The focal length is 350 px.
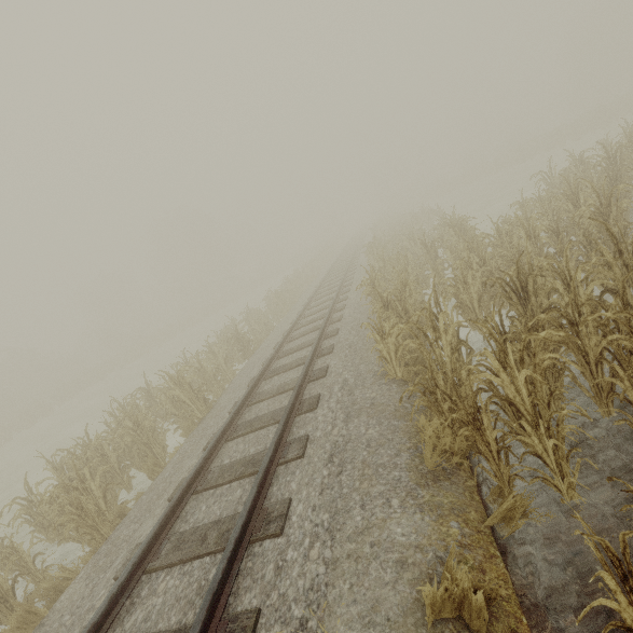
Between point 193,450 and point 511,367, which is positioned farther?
point 193,450

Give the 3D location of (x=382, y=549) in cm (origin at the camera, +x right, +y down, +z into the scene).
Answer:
(63, 221, 326)

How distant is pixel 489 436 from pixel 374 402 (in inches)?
93.1

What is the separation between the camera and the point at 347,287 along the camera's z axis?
15183 millimetres

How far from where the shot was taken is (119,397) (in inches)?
986

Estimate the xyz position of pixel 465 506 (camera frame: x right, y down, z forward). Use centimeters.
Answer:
(160, 204, 366)

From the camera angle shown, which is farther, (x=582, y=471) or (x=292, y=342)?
(x=292, y=342)

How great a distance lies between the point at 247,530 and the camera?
4039mm

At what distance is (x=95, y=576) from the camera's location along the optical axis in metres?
5.08

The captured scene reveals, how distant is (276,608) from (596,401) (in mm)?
4038

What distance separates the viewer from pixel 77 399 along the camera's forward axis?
33.6 m

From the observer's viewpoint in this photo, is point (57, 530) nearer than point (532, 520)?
No

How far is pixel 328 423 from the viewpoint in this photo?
5550 millimetres

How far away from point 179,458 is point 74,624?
331cm

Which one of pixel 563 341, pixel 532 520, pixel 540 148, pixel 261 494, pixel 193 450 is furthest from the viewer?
pixel 540 148

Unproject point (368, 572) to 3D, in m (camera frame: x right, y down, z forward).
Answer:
(0.47, 2.31, 3.12)

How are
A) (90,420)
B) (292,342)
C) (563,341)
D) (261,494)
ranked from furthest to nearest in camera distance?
(90,420) → (292,342) → (261,494) → (563,341)

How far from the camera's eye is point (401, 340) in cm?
677
